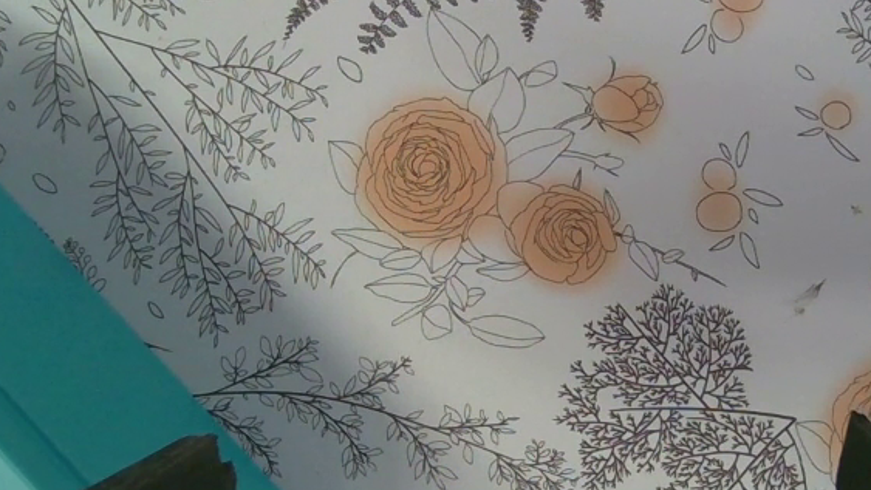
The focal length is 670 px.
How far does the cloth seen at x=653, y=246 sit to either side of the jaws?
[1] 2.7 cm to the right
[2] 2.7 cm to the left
1
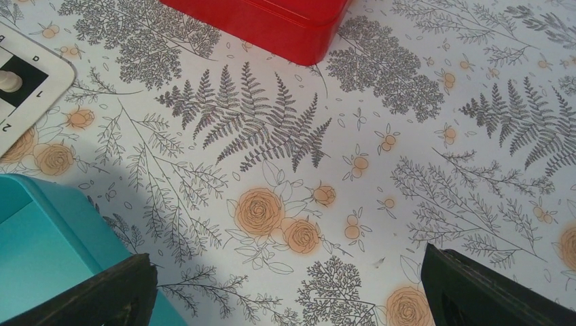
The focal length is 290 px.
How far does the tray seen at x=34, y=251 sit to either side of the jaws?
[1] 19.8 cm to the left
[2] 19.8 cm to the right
1
